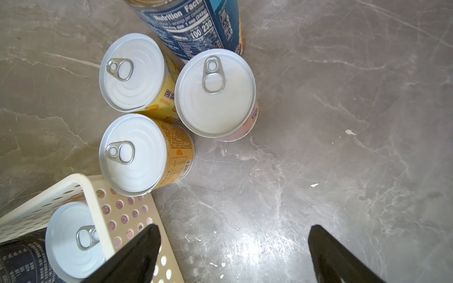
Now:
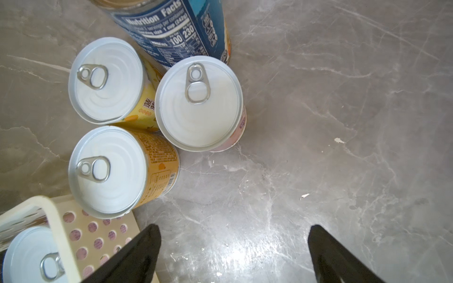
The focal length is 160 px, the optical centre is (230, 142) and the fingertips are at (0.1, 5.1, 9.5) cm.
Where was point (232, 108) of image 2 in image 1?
[245, 98]
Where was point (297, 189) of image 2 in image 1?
[306, 178]
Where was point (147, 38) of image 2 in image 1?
[169, 33]
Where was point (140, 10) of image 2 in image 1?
[166, 7]
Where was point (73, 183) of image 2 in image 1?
[102, 164]
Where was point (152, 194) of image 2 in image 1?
[170, 177]
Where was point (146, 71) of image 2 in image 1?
[167, 64]
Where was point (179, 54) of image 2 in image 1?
[197, 47]
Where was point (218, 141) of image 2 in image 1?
[231, 128]
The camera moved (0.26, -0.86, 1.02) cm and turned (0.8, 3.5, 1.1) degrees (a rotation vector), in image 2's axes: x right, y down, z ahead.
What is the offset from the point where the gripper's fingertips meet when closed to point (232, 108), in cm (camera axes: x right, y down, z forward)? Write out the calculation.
Same point in image 1: (245, 98)
Lens distortion: small
Corrected for the turn = (245, 98) rotated by (-0.8, -3.5, -1.1) degrees = (234, 100)
Shift in y = 100 - 108 = -8 px, too small to triangulate
Depth ≈ 13.2 cm
Right of the camera ≈ 0.2 cm
Down from the camera ≈ -2.6 cm
Offset = (right, down, depth) - fingertips = (0.2, -2.6, 13.2) - (0.1, 5.1, 9.5) = (0.1, -7.7, 3.7) cm
Between the fingers? no
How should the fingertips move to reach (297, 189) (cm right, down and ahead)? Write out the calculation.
Same point in image 1: (306, 178)
Lens distortion: small, but non-square pixels can throw off triangulation
Depth ≈ 17.9 cm
Right of the camera ≈ 7.5 cm
Down from the camera ≈ 4.9 cm
Offset = (right, down, depth) - fingertips = (7.5, 4.9, 17.9) - (0.1, 5.1, 9.5) = (7.4, -0.2, 8.4) cm
Between the fingers? no
